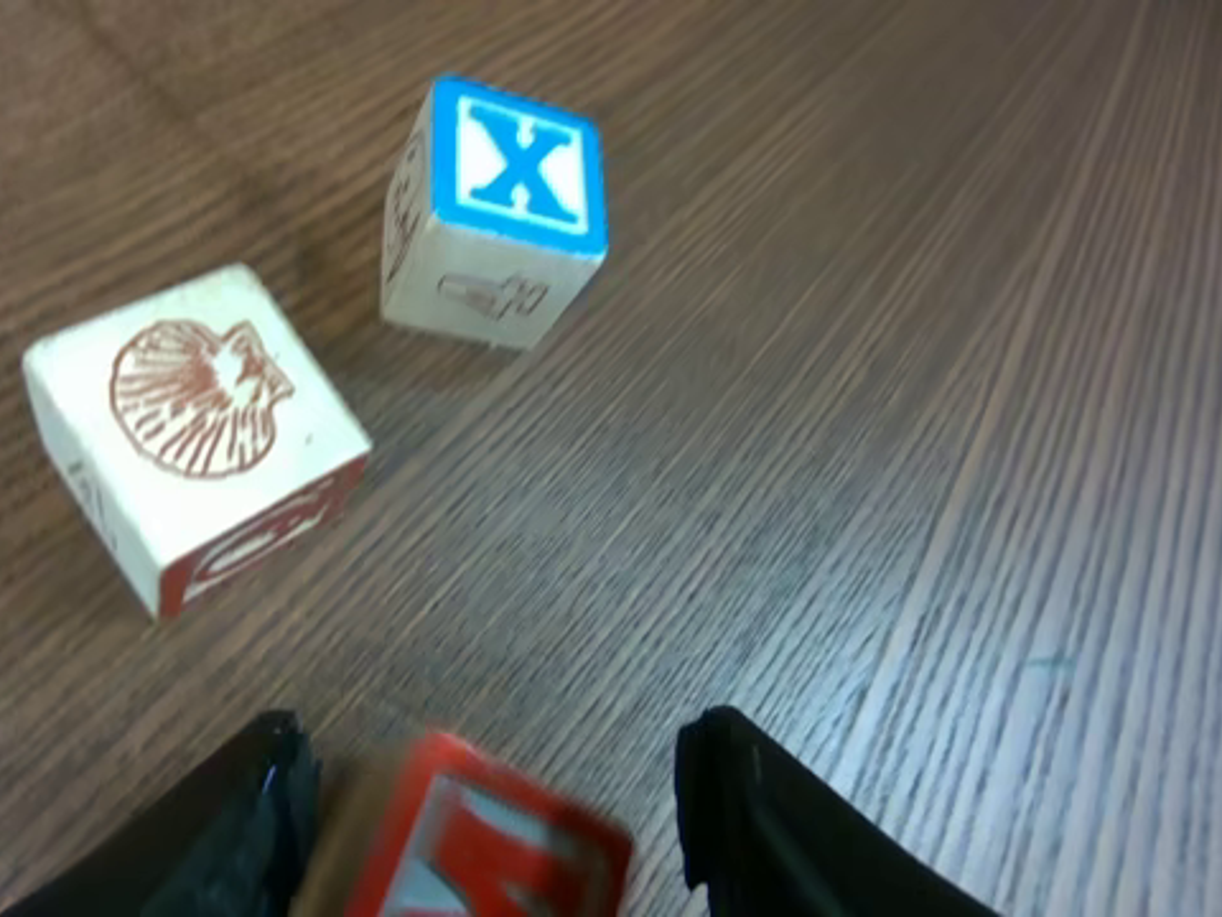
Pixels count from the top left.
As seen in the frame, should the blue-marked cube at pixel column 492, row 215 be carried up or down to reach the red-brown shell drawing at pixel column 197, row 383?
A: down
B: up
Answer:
A
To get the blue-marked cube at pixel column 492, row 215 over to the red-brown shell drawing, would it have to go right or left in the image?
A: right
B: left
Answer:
B
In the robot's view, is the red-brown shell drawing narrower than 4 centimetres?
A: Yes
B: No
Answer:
A
